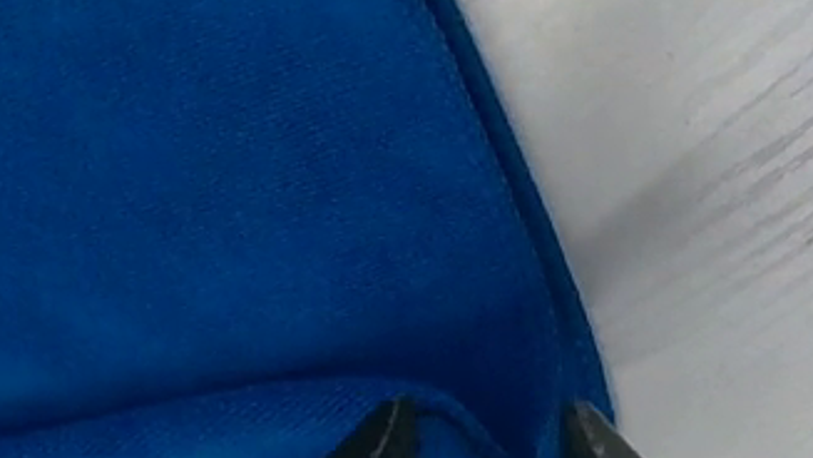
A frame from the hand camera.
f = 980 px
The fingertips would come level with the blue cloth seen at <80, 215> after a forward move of 0.050 meters.
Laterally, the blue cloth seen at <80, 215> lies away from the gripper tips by 0.077 meters left.
